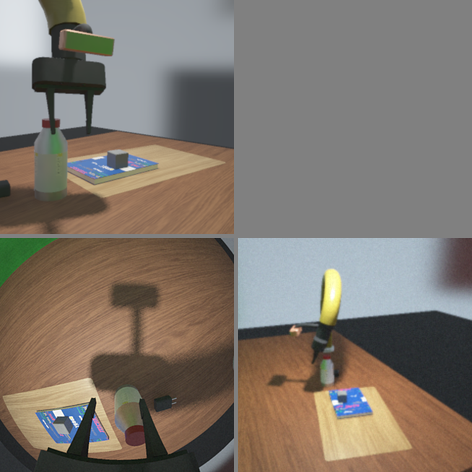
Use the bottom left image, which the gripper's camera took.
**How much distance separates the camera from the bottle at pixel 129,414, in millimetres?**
Around 135 millimetres.

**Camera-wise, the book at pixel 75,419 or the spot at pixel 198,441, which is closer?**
The book at pixel 75,419 is nearer the lens.

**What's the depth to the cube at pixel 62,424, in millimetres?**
Estimated at 196 millimetres.

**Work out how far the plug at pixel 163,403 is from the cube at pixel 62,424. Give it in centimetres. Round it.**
About 23 centimetres, straight-line.

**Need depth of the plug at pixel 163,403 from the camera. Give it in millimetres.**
I'd estimate 220 millimetres.

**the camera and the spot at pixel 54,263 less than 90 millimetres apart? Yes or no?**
No.

